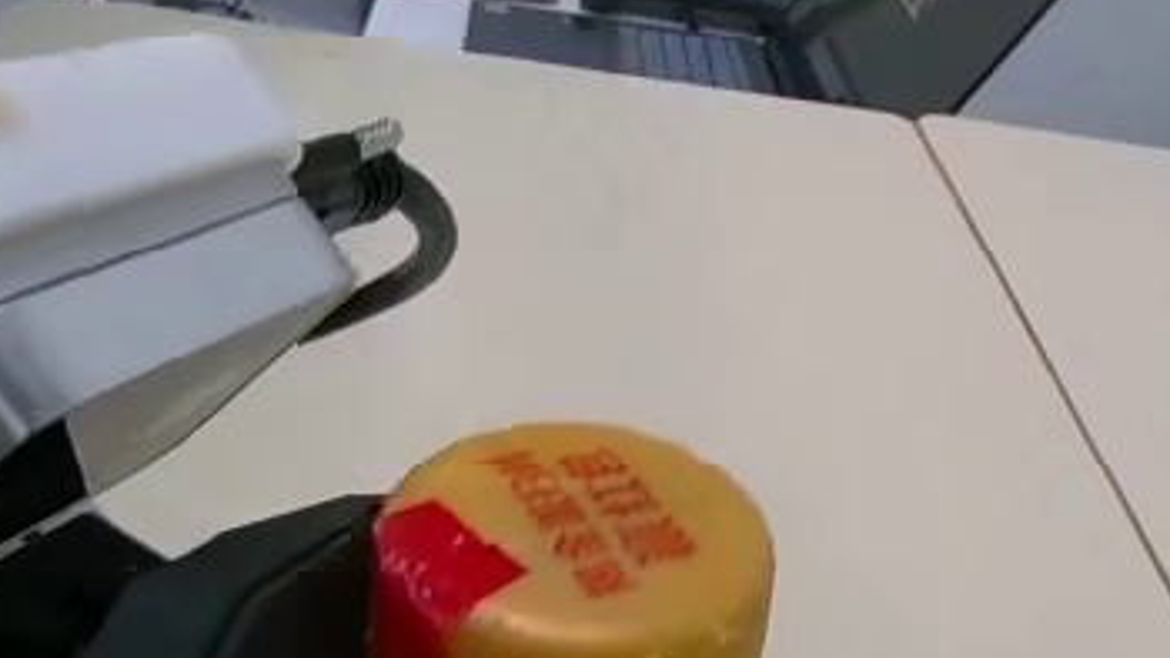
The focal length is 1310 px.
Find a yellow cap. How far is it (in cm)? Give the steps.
Pixel: (573, 576)
Edges: (375, 629), (759, 654)
Apparent size = sqrt((759 - 375)^2 + (654 - 629)^2) = 385 px
True size: about 2.7 cm
Depth = focal length * true size / apparent size = 1310 * 2.7 / 385 = 9.2 cm
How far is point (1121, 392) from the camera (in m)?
0.457
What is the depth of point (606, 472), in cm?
10.1
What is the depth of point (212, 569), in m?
0.078
